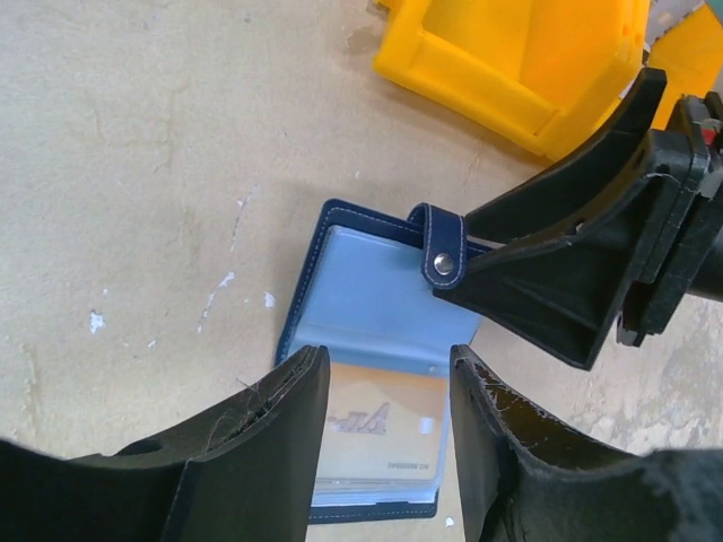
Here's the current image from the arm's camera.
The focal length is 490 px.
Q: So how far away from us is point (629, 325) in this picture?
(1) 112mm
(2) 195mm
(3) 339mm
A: (2) 195mm
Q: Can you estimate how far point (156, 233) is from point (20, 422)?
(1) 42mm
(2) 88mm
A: (2) 88mm
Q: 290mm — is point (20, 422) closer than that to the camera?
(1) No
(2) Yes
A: (2) Yes
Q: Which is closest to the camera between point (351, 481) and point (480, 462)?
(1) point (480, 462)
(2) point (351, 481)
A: (1) point (480, 462)
